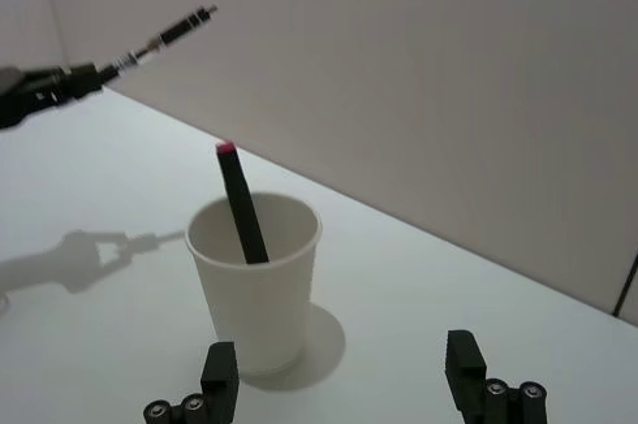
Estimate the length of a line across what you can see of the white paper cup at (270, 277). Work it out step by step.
Actual span ~ 7.5 cm
Edges: (206, 299), (312, 264)
Span in the image = sqrt((312 - 206)**2 + (299 - 264)**2) = 112 px
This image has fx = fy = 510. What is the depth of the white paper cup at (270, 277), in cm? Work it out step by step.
Distance from the camera = focal length * actual span / span in the image = 510 * 7.5 / 112 = 34.2 cm
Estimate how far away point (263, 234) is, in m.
0.383
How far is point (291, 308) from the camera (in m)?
0.347
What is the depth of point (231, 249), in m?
0.379
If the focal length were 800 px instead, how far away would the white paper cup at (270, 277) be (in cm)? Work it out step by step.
Distance from the camera = focal length * actual span / span in the image = 800 * 7.5 / 112 = 53.6 cm
